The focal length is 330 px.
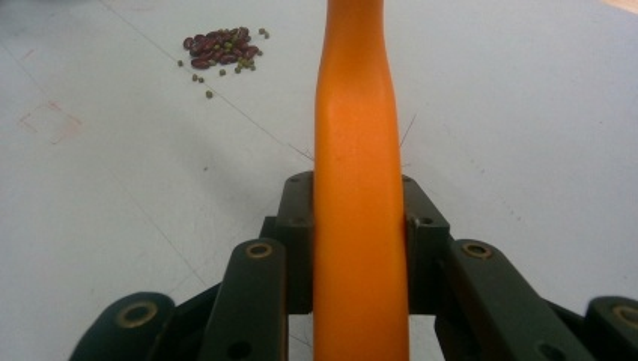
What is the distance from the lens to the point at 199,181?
0.685 ft

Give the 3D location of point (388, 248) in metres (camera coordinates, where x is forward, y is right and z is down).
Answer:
(0.077, 0.017, 0.016)

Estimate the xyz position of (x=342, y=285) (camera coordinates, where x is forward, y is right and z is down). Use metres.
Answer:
(0.075, 0.005, 0.024)

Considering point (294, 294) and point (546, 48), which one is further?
point (546, 48)

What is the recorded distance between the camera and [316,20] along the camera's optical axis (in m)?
0.29

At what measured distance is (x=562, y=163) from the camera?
0.683 ft

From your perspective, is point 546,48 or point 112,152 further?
point 546,48

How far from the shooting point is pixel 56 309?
0.17m

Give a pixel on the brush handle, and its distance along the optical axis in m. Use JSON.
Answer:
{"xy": [360, 151], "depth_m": 0.087}

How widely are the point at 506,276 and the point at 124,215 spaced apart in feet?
0.67

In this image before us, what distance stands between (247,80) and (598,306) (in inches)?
9.60

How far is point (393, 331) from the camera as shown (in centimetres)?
7.2

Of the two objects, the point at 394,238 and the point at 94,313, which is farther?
the point at 94,313

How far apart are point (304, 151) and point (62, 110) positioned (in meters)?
0.19

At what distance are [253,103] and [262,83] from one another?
21 millimetres

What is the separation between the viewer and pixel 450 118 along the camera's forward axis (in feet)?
0.75

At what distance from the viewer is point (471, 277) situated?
6.2 cm

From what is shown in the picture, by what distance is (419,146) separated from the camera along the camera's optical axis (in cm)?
21.8

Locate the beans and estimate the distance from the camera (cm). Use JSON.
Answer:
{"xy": [221, 47], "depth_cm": 26.9}
